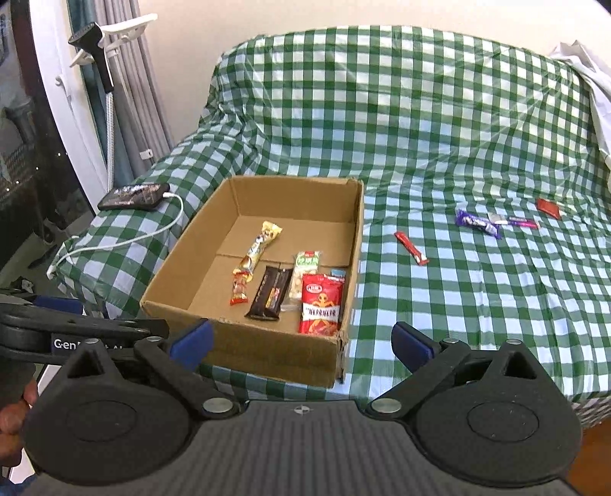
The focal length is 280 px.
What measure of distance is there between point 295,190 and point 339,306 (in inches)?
10.31

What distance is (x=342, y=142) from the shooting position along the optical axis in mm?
744

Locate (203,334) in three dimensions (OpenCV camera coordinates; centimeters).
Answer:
(-4.3, 3.4, 11.5)

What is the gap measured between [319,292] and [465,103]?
64.9 centimetres

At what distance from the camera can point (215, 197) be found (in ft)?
1.73

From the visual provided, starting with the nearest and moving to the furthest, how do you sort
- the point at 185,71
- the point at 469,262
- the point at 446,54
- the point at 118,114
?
the point at 469,262 < the point at 446,54 < the point at 118,114 < the point at 185,71

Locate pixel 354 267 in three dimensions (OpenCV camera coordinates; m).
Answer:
(0.066, 0.015, 0.357)

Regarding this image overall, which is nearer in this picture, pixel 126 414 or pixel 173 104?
pixel 126 414

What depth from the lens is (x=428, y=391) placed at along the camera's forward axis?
0.06m

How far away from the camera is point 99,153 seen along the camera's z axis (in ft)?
2.98

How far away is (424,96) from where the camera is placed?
0.62 meters

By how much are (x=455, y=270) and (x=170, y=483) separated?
1.809ft

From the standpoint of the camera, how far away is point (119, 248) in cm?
40.2

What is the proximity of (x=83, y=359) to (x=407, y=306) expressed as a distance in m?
0.45

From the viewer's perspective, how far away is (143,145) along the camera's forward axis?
33.19 inches

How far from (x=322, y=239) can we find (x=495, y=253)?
1.225ft

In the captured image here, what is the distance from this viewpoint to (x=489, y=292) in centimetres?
43.6

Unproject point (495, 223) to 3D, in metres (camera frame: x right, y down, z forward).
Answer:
(0.451, -0.076, 0.557)

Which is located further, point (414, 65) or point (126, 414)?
point (414, 65)

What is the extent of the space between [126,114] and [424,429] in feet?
3.42

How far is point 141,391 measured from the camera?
55 mm

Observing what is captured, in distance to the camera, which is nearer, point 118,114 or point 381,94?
point 381,94

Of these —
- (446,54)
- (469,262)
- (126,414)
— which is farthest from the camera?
(446,54)
